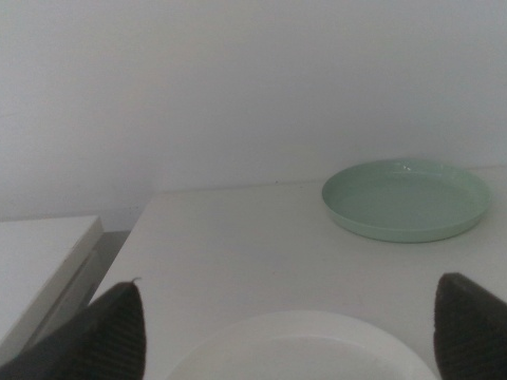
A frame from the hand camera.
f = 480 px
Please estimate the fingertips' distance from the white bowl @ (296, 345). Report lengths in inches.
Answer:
approx. 10 inches
